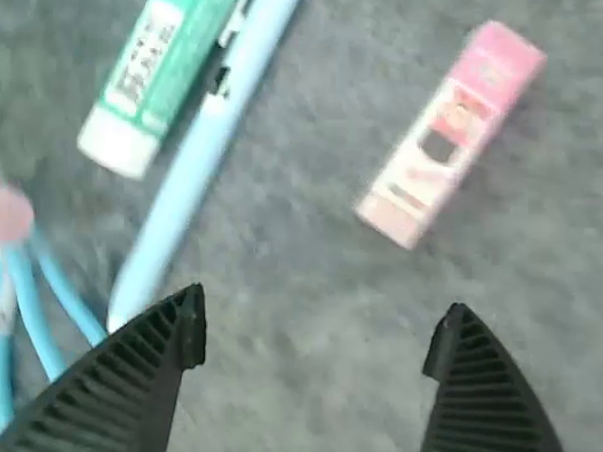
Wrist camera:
[INFO] true length of the eraser: 0.063 m.
[INFO] viewer distance to the pen: 0.146 m.
[INFO] the eraser width: 0.019 m.
[INFO] measured depth of the eraser: 0.140 m.
